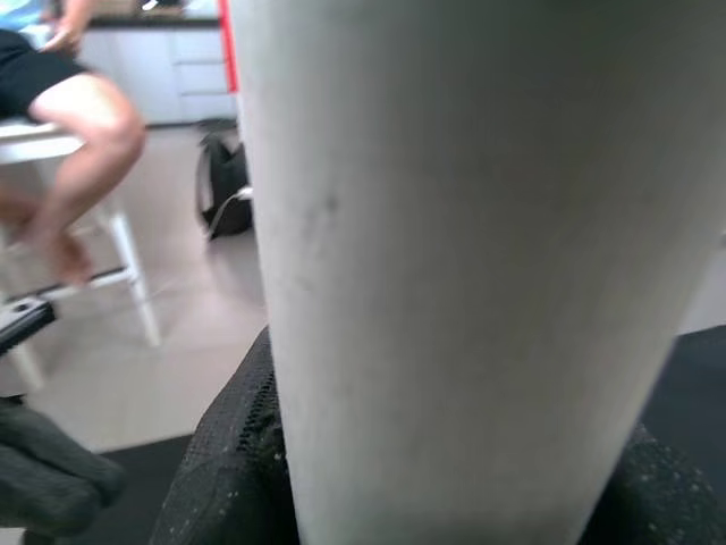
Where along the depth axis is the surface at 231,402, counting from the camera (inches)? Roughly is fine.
3 in or so.
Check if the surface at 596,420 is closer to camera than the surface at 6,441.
yep
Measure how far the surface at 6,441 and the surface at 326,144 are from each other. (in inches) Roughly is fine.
Estimated: 8 in.
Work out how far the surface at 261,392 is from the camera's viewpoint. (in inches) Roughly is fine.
About 3 in from the camera.
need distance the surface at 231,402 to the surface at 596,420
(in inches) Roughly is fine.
It's about 2 in.
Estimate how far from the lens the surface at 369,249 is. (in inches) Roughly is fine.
It's about 2 in away.
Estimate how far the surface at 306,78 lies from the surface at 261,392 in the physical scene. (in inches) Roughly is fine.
approx 2 in
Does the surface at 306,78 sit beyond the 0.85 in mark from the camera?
yep
